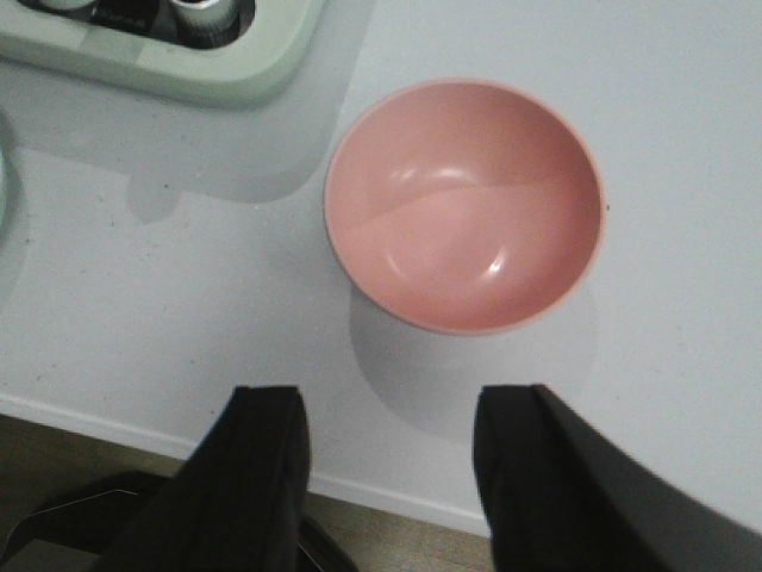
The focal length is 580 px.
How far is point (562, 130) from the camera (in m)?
0.30
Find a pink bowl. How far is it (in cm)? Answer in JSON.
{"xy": [464, 197], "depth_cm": 33.7}
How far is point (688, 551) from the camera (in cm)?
6.4
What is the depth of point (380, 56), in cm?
37.6
